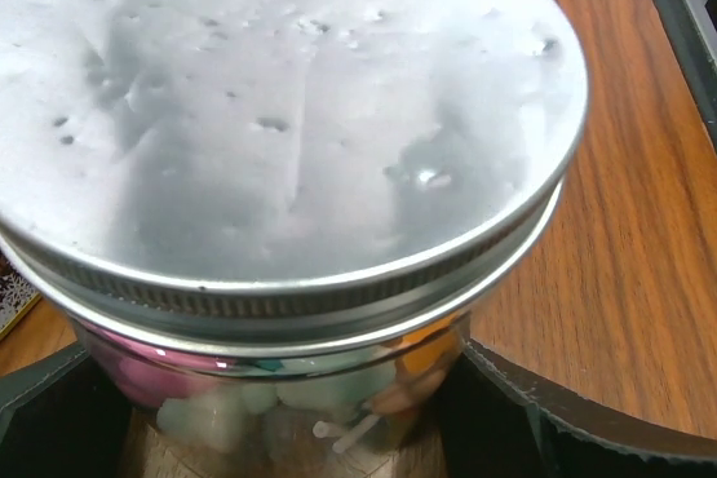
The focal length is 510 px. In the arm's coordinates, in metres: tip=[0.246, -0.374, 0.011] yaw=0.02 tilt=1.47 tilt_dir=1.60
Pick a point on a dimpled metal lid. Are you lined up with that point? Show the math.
Dimpled metal lid: pixel (215, 118)
Spot straight below the gripper: (285, 333)
Error right in the picture ≈ 0.000 m
Error up in the picture ≈ -0.020 m (as if seen from straight overhead; perspective puts the point's pixel above the landing spot)
Picture right, in the arm's axes = (cos(yaw), sin(yaw)) = (cos(0.02), sin(0.02)) = (1.000, 0.020)
Picture up, in the arm's axes = (-sin(yaw), cos(yaw)) = (-0.020, 1.000)
Move = error right × picture right + error up × picture up = 0.000 × (1.000, 0.020) + (-0.020) × (-0.020, 1.000) = (0.000, -0.020) m
Goal = tip + move = (0.246, -0.374) + (0.000, -0.020) = (0.246, -0.394) m
Distance to move = √(0.000² + (-0.020)²) = 0.02000 m
Lined up (within 0.02 m)? 0.02000 ≥ 0.02, so no
